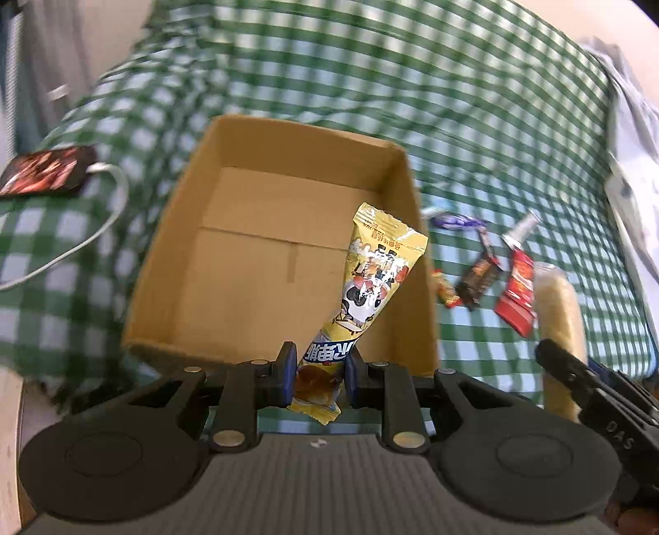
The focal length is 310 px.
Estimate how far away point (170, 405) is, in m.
0.068
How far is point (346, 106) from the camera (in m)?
0.552
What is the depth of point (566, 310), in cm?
17.1
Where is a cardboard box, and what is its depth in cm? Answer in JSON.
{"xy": [241, 273], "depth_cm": 37.7}
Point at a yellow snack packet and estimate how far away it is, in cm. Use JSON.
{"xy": [383, 251], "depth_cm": 13.1}
